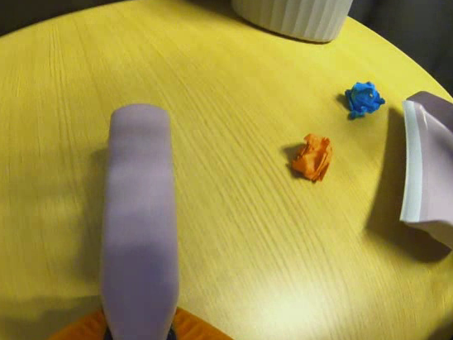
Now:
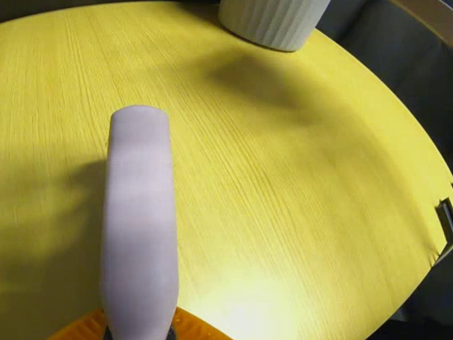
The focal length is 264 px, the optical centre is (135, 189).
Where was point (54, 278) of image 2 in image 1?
hidden
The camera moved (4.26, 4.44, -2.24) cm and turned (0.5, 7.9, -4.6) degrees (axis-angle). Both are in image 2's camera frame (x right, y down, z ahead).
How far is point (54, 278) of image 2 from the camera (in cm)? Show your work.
In image 1: hidden, so can't triangulate
Estimated depth ≈ 17.7 cm
